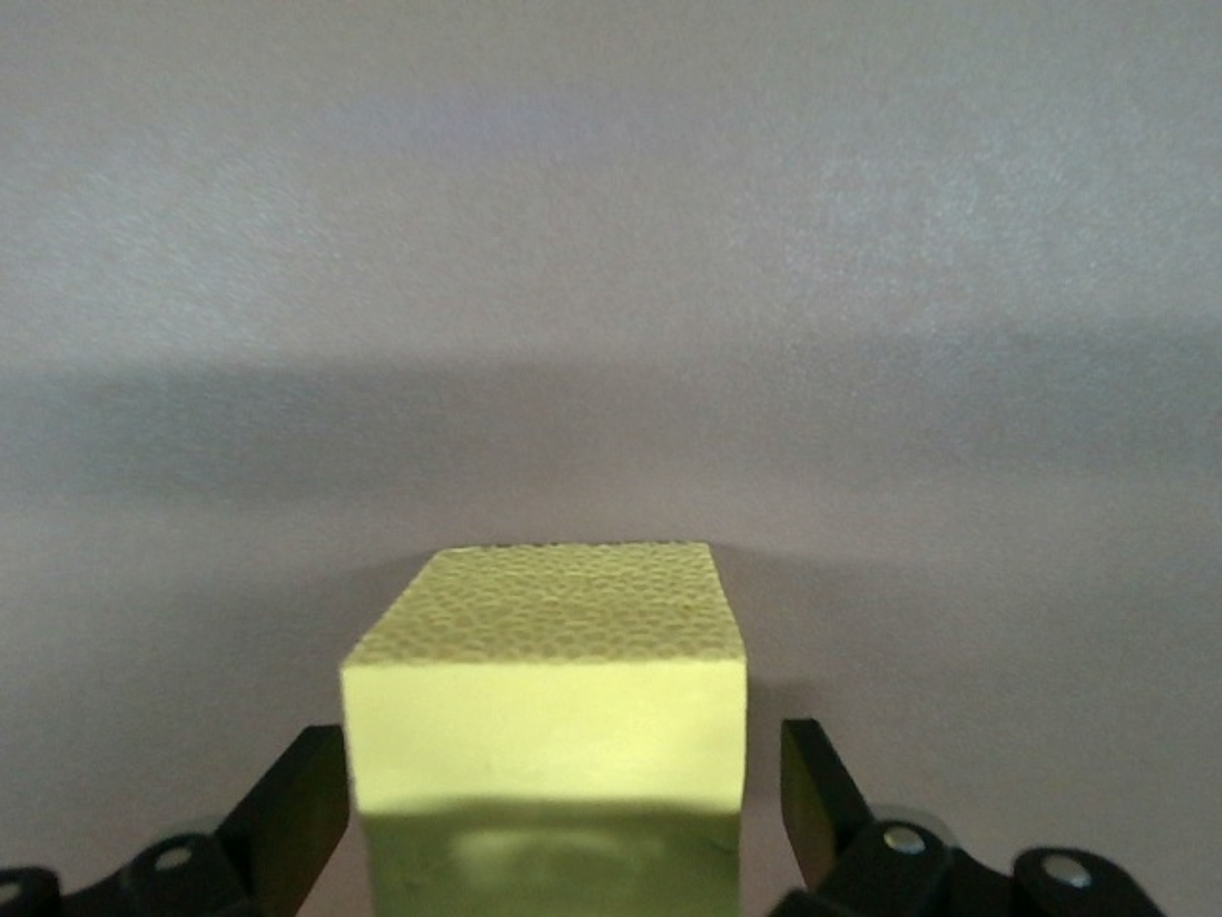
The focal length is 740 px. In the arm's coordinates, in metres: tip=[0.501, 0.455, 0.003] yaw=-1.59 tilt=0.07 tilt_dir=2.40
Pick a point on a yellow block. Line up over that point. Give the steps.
Yellow block: at (545, 702)
Going straight down, the gripper lands at: (569, 714)
Gap right in the picture ~ 0.003 m
Gap up in the picture ~ 0.036 m
Picture right, in the arm's axes = (cos(yaw), sin(yaw)) = (cos(-1.59), sin(-1.59)) = (-0.019, -1.000)
Picture up, in the arm's axes = (-sin(yaw), cos(yaw)) = (1.000, -0.019)
Move = gap right * picture right + gap up * picture up = 0.003 * (-0.019, -1.000) + 0.036 * (1.000, -0.019) = (0.036, -0.004) m
Target = tip + move = (0.501, 0.455) + (0.036, -0.004) = (0.537, 0.451) m
Length of the move = sqrt(0.036**2 + (-0.004)**2) = 0.036 m
Already lined up (within 0.02 m)? 0.036 >= 0.02, so no
